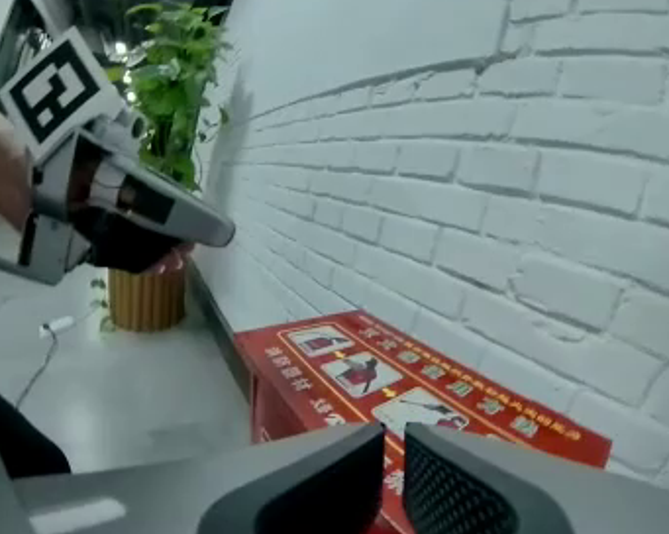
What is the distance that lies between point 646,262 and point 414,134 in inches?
14.55

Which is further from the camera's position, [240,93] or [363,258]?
[240,93]

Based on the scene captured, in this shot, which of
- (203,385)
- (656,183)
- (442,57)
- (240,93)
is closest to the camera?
(656,183)

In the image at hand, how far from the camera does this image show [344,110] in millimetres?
614

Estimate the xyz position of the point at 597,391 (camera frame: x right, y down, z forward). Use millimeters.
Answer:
(264, 129, 215)

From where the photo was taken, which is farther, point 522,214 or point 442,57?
point 442,57

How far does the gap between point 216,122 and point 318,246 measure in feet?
5.018

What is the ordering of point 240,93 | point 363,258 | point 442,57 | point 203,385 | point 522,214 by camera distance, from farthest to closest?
point 240,93
point 203,385
point 363,258
point 442,57
point 522,214

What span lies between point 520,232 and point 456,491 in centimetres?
31.4

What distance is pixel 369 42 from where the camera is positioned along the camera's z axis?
0.547 meters

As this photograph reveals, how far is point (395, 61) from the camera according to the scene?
47.9 cm

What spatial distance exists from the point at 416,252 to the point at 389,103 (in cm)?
28.5

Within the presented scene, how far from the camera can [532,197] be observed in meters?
0.288

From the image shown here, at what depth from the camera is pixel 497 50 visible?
315mm

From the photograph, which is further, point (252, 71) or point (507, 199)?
point (252, 71)

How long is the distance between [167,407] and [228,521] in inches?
49.33

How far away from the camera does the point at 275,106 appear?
953 millimetres

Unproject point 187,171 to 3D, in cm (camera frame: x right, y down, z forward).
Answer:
(-69.8, -44.3, 134.3)

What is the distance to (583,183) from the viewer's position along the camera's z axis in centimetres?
23.9

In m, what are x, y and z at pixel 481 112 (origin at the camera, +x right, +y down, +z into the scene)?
(0.191, -0.213, 0.344)

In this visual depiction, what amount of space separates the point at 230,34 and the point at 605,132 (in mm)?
2704

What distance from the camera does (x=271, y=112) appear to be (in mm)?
978

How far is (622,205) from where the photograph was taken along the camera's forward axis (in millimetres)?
205
